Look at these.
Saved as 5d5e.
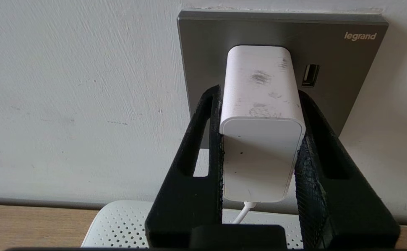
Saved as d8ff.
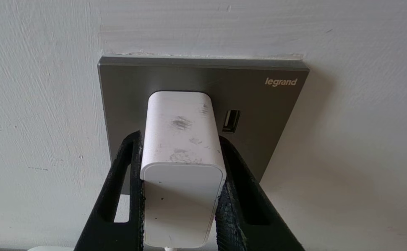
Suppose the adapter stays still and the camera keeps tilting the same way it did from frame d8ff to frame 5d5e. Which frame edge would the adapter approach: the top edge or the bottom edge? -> the top edge
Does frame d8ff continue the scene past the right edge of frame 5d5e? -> yes
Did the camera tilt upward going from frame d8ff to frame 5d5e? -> no
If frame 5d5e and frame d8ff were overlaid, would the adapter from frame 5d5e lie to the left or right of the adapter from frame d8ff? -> right
